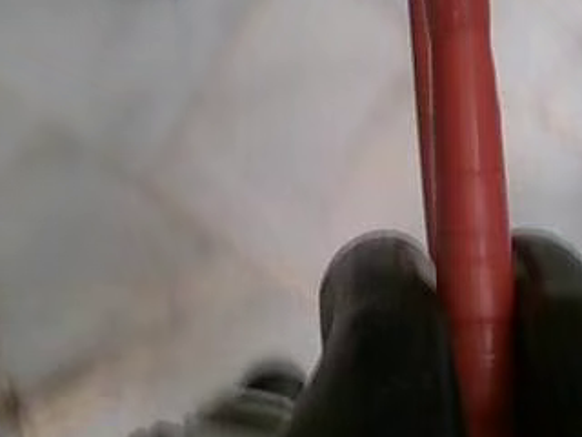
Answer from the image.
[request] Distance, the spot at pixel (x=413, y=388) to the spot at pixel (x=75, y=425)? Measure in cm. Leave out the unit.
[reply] 62.1
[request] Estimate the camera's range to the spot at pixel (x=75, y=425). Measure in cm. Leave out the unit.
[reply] 62.9
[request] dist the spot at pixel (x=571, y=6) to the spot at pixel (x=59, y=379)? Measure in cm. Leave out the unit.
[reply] 55.7
